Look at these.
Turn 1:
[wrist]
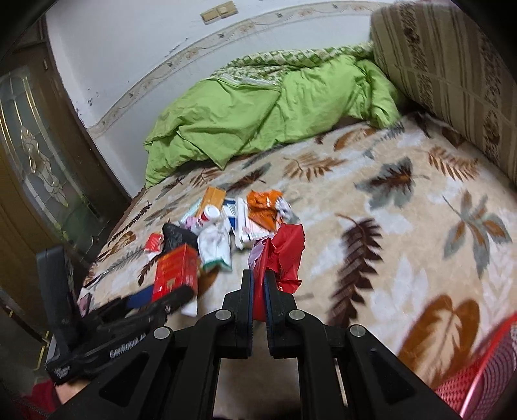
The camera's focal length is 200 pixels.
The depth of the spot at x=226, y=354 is 2.6 inches.
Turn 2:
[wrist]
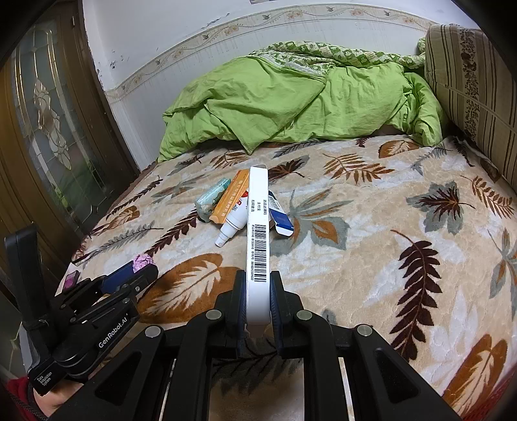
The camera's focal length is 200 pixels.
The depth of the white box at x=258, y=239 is 4.7 inches.
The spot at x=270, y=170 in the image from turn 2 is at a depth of 17.2 inches.
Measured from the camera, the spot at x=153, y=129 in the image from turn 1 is 30.9 inches away.
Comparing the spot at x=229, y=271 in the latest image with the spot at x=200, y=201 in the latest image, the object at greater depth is the spot at x=200, y=201 in the latest image.
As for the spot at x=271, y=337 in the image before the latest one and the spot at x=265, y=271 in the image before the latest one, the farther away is the spot at x=265, y=271 in the image before the latest one.
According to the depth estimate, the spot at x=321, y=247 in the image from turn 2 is 9.5 inches from the camera.
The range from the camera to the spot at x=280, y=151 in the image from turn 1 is 22.3 inches.
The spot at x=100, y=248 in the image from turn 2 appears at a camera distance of 15.3 inches.
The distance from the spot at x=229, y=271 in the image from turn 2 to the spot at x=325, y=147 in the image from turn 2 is 16.0 inches.
